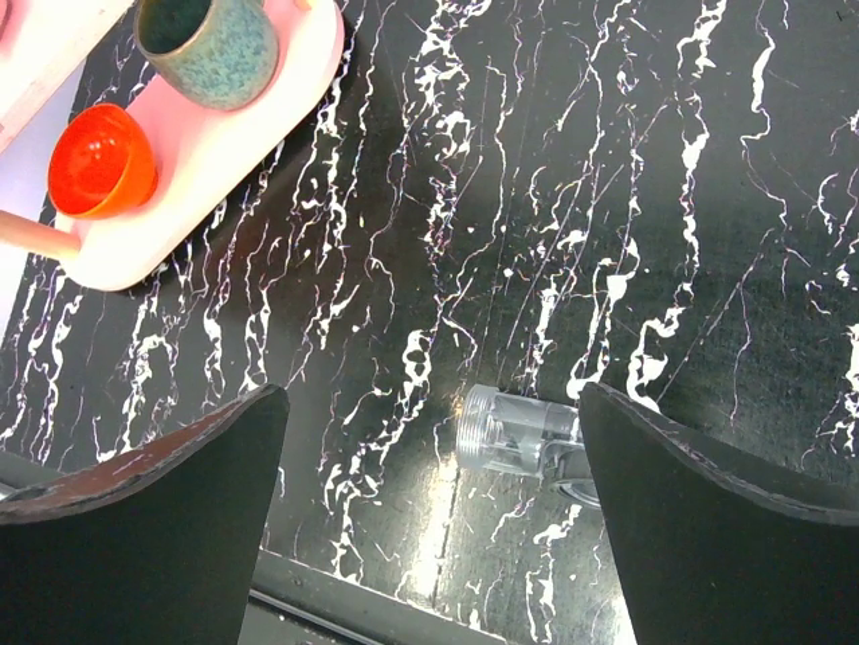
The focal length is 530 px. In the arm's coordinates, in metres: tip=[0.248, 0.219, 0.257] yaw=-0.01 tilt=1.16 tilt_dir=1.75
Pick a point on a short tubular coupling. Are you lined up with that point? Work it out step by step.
Short tubular coupling: at (517, 433)
Going straight down, the gripper lands at: (561, 430)
Offset right in the image ≈ -0.028 m
Offset up in the image ≈ -0.001 m
Image right, in the arm's axes = (cos(yaw), sin(yaw)) = (cos(-0.01), sin(-0.01)) = (1.000, -0.010)
Image up, in the arm's axes = (-sin(yaw), cos(yaw)) = (0.010, 1.000)
Move = offset right * image right + offset up * image up = -0.028 * (1.000, -0.010) + (-0.001) * (0.010, 1.000) = (-0.028, -0.001) m
Target = tip + move = (0.248, 0.219) + (-0.028, -0.001) = (0.220, 0.218) m
Length of the move = sqrt((-0.028)^2 + (-0.001)^2) = 0.028 m
Lined up (within 0.02 m)? 0.028 >= 0.02, so no
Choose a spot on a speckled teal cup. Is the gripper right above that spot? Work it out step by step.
Speckled teal cup: at (210, 49)
Going straight down, the gripper lands at: (561, 430)
Offset right in the image ≈ -0.248 m
Offset up in the image ≈ 0.309 m
Image right, in the arm's axes = (cos(yaw), sin(yaw)) = (cos(-0.01), sin(-0.01)) = (1.000, -0.010)
Image up, in the arm's axes = (-sin(yaw), cos(yaw)) = (0.010, 1.000)
Move = offset right * image right + offset up * image up = -0.248 * (1.000, -0.010) + 0.309 * (0.010, 1.000) = (-0.245, 0.311) m
Target = tip + move = (0.248, 0.219) + (-0.245, 0.311) = (0.003, 0.530) m
Length of the move = sqrt((-0.245)^2 + 0.311^2) = 0.396 m
Lined up (within 0.02 m)? 0.396 >= 0.02, so no
